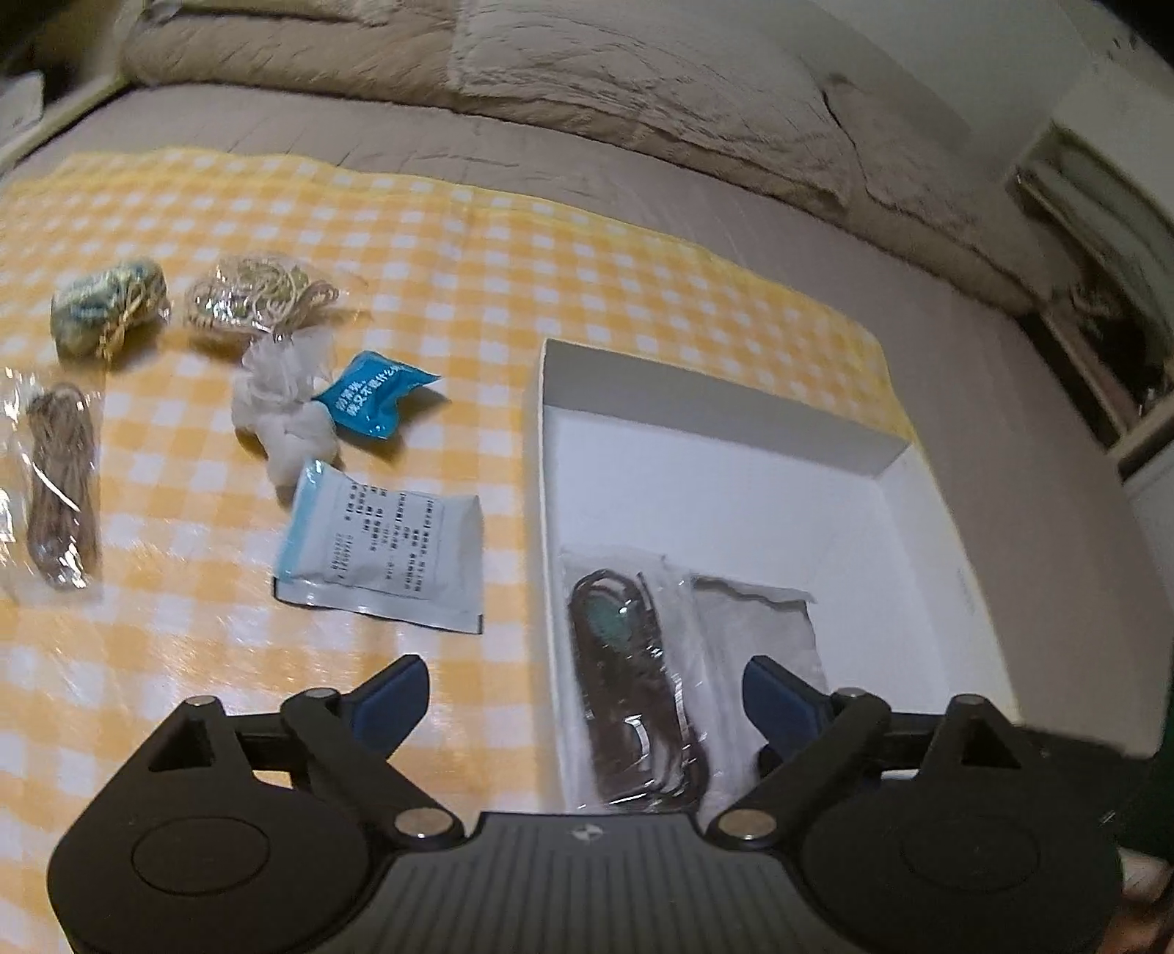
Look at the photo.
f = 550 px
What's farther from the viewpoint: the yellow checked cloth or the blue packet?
the yellow checked cloth

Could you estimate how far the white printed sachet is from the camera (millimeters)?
around 227 mm

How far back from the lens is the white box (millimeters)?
around 341 mm

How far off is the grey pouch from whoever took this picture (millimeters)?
around 273 mm

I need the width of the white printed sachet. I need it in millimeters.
around 57 mm

